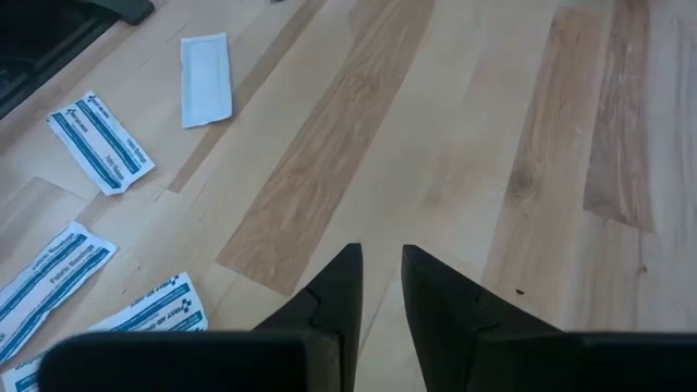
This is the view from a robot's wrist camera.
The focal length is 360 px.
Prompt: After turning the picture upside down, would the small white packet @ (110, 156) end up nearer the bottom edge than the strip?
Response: Yes

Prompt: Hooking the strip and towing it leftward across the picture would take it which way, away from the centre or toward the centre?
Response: Away from the centre

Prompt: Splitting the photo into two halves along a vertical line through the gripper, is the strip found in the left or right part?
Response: Left

